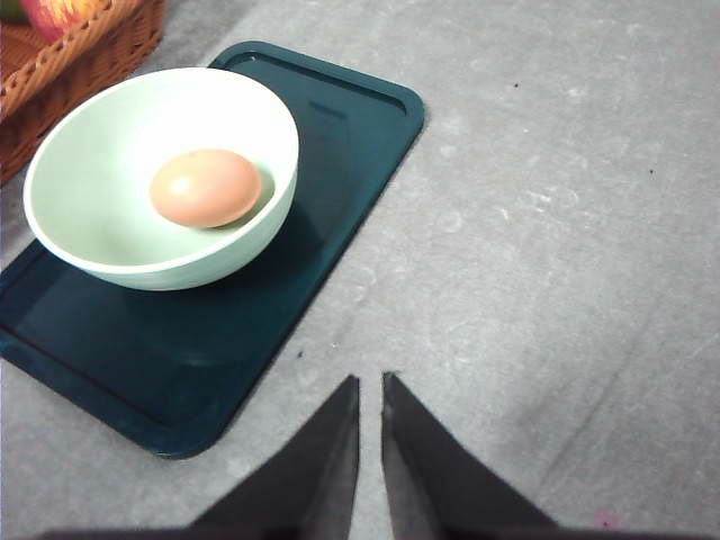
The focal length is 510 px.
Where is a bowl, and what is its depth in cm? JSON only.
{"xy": [102, 225], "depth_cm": 27.3}
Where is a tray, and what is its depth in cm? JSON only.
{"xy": [339, 147], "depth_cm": 32.8}
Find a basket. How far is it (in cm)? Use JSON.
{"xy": [91, 57], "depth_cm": 32.7}
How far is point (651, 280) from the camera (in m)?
0.275
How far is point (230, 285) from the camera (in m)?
0.280
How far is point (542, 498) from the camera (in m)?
0.224
